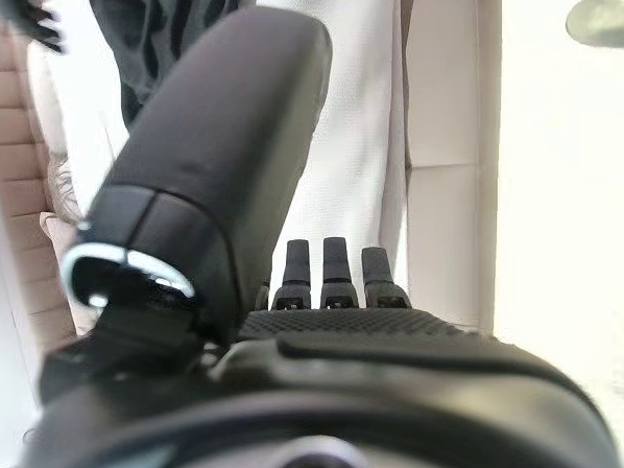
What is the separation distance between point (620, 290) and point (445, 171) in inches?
14.63

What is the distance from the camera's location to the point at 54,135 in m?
1.667

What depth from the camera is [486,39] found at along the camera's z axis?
42.7 centimetres

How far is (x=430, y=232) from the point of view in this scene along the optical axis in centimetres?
48.8

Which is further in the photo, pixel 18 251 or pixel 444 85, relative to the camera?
pixel 18 251

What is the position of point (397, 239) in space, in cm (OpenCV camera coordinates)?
(13.1, 0.8, 50.6)

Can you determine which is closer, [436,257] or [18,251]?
[436,257]

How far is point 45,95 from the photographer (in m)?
1.620

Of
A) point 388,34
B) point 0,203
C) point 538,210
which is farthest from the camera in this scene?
point 0,203

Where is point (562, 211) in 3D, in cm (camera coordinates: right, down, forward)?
(43.2, -4.0, 58.6)

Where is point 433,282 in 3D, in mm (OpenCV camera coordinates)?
(185, 74, 506)

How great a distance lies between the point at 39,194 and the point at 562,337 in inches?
99.00

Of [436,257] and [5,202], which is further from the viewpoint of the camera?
[5,202]

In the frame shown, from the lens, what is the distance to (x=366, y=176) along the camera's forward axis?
43.2cm

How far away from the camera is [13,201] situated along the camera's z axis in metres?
1.746

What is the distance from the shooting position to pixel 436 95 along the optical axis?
43.5 centimetres

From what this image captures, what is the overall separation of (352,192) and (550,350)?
1.737 ft

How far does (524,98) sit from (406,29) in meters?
0.306

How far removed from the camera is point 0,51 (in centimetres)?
168.2

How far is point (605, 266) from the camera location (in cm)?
55.8

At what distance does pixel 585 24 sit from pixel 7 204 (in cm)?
252.7

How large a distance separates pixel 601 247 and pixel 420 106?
0.396m

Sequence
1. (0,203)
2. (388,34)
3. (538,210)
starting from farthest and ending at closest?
(0,203) → (538,210) → (388,34)
